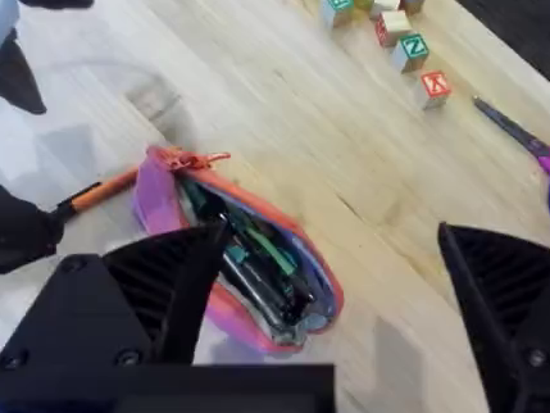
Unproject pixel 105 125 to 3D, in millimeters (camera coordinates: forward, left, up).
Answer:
(507, 173, 85)

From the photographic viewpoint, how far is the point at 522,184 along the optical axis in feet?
1.68

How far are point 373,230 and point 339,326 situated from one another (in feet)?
0.34

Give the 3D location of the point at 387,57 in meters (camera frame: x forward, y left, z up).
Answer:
(0.556, -0.138, 0.183)

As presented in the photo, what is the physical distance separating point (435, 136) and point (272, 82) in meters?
0.20

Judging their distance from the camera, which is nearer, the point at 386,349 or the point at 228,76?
the point at 386,349

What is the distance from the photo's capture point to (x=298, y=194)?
19.42 inches

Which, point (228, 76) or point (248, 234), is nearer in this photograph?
point (248, 234)

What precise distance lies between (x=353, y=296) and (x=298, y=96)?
23.1cm

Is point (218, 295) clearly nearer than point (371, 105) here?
Yes

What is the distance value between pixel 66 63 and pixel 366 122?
0.33 metres

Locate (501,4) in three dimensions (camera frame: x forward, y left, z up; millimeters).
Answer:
(1711, -880, 787)

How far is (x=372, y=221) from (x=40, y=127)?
0.35 meters

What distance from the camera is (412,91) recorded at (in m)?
0.54

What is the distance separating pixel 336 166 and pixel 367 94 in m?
0.10

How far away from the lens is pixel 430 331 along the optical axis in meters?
0.46

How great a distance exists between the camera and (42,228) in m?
0.32

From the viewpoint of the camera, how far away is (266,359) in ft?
1.46

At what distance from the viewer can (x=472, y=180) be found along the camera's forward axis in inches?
20.06

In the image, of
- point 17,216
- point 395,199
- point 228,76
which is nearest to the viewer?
point 17,216

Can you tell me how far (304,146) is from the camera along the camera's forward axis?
20.12 inches

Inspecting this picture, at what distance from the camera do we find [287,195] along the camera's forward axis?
49.2 centimetres

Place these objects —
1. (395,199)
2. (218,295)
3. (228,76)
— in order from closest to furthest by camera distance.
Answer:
(218,295)
(395,199)
(228,76)
